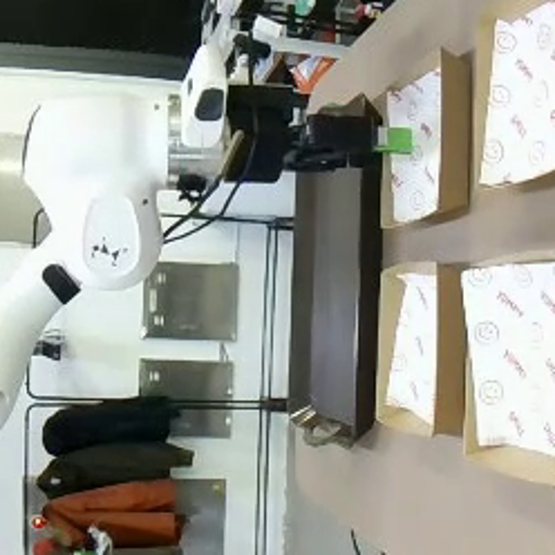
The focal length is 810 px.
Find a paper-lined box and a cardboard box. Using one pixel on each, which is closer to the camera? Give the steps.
Paper-lined box: at (533, 305), depth ≈ 51.6 cm
Cardboard box: at (444, 412), depth ≈ 66.9 cm
Comparison: 51.6 < 66.9
Closer to the camera: paper-lined box
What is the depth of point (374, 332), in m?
0.863
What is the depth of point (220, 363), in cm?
427.6
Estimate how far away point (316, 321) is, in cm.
104.6
